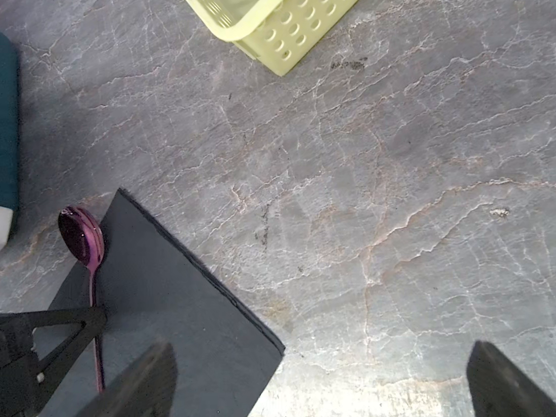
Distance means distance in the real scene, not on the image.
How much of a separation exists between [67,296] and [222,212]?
0.562 ft

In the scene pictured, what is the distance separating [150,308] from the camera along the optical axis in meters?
0.31

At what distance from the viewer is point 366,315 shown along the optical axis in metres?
0.24

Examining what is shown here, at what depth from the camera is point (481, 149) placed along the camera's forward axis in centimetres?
20.9

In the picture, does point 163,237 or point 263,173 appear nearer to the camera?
point 263,173

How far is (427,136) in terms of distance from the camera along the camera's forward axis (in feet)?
0.73

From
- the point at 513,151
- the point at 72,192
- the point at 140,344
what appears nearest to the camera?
the point at 513,151

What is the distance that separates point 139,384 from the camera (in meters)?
0.09

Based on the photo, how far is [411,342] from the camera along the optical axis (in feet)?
0.74

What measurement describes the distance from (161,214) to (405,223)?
0.670 feet

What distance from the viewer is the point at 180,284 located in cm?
29.8

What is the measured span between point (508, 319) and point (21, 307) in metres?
0.42

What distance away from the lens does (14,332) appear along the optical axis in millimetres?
242

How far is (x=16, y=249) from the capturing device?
14.93 inches

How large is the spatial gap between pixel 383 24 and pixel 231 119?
140 millimetres

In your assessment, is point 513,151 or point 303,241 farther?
point 303,241

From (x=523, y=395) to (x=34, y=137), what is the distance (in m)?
0.44

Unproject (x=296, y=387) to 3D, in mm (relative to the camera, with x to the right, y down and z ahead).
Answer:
(15, 118, 259)

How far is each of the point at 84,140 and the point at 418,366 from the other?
343 mm

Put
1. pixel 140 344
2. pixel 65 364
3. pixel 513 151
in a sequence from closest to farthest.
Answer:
pixel 513 151 → pixel 65 364 → pixel 140 344

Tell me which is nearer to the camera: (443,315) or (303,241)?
(443,315)

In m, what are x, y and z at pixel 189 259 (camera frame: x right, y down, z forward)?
(-0.069, 0.036, 0.292)

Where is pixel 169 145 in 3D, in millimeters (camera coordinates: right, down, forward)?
(-93, -54, 309)
